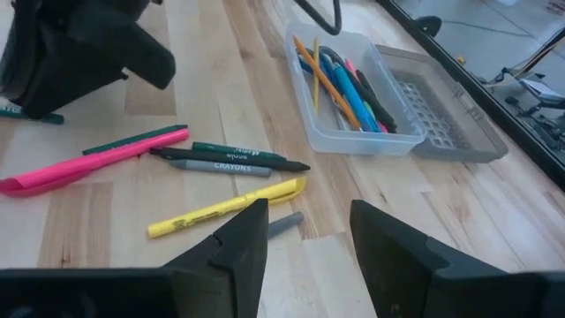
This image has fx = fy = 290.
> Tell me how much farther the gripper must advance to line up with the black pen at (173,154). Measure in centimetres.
13.7
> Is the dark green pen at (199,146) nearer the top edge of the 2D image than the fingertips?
Yes.
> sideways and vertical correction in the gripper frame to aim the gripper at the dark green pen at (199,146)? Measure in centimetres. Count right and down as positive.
(-8.8, 2.3)
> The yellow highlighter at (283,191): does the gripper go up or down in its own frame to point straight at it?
down
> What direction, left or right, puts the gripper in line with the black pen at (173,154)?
left
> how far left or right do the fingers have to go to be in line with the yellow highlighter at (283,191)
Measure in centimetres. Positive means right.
-1.1
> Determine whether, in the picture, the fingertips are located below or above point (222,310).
Above.
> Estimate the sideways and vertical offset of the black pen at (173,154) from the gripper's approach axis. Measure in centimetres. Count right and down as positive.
(-10.6, 2.5)
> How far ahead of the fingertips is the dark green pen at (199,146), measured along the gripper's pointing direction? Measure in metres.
0.152
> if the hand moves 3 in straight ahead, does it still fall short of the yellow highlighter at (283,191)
Yes.
